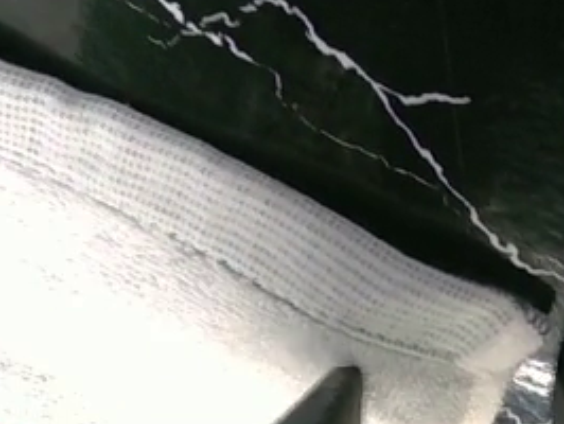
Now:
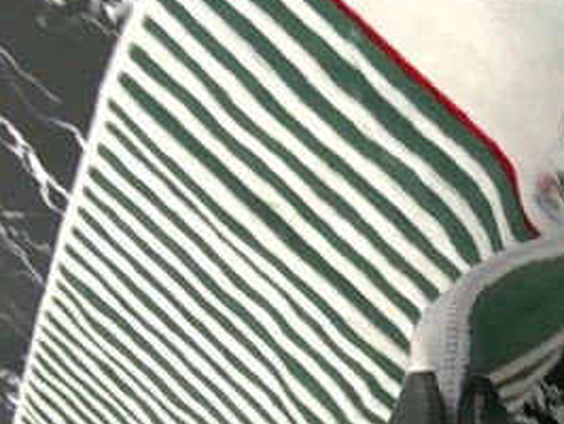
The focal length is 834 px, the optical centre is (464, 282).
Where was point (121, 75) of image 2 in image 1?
out of view
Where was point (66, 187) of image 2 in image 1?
out of view
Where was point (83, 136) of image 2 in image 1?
out of view
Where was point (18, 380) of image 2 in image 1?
out of view
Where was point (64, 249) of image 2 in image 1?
out of view
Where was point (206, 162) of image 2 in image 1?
out of view
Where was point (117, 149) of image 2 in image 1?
out of view
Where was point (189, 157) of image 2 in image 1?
out of view
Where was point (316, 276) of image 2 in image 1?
out of view
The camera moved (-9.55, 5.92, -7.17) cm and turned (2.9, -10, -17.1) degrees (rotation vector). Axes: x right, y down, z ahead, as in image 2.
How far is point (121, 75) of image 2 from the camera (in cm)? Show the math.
Same point in image 1: out of view, so can't triangulate
Depth by eye: about 35.4 cm
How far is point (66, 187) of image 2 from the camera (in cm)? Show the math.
Same point in image 1: out of view, so can't triangulate
Depth by eye: about 41.7 cm
